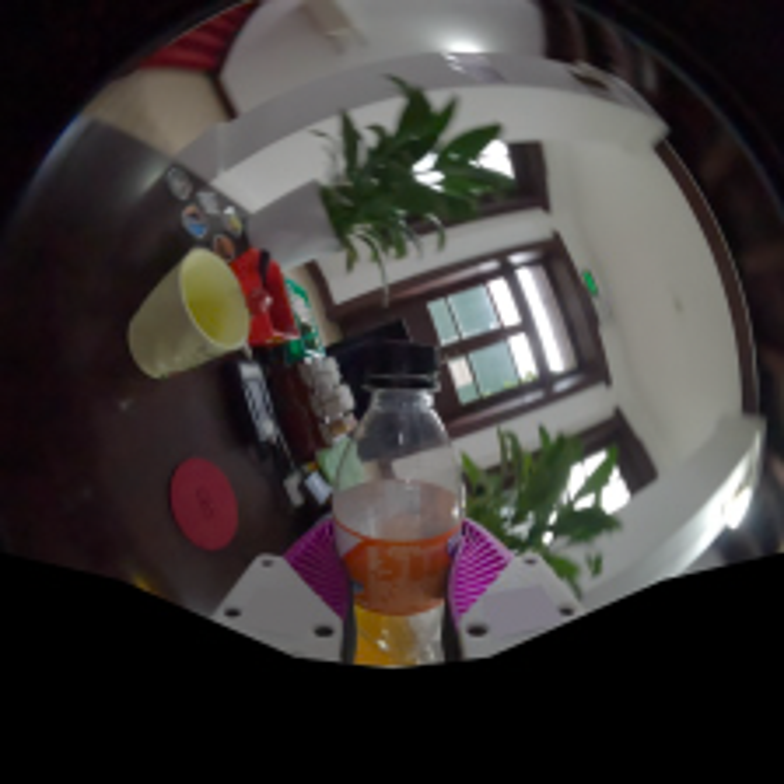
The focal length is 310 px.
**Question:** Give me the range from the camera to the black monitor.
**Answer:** Approx. 994 mm

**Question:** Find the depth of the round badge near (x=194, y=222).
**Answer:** Approx. 314 mm

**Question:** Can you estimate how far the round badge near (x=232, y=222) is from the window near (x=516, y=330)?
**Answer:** Approx. 3559 mm

